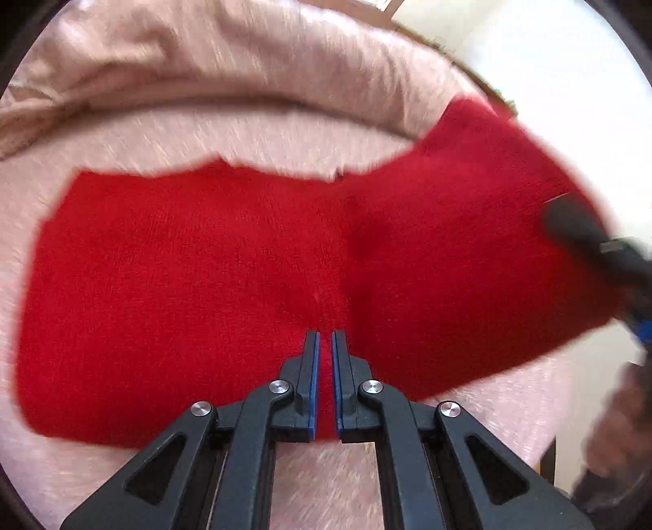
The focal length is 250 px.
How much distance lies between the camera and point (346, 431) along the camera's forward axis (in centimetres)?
6.4

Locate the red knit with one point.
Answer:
(203, 265)

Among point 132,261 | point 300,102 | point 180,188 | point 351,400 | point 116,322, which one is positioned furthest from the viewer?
point 300,102

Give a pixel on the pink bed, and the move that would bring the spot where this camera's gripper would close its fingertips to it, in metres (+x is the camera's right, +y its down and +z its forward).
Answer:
(285, 135), offset (-0.052, -0.207, 0.146)

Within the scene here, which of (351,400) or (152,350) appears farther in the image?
(152,350)

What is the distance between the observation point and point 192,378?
0.103 meters

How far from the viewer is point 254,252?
0.507ft

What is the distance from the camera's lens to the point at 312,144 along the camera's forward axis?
0.289 metres

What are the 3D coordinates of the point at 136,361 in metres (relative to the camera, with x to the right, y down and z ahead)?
(-0.096, 0.045, 0.094)

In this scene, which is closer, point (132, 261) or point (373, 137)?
point (132, 261)

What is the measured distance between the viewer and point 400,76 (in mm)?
292

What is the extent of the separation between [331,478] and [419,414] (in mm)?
121

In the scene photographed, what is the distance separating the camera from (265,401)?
69 millimetres

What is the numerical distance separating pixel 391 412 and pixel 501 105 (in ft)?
7.093

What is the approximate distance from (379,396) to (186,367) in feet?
0.307

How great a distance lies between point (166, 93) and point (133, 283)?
254mm

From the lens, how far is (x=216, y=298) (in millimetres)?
130

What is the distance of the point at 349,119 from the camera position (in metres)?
0.359

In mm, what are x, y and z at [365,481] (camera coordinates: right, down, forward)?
(29, 155, 139)
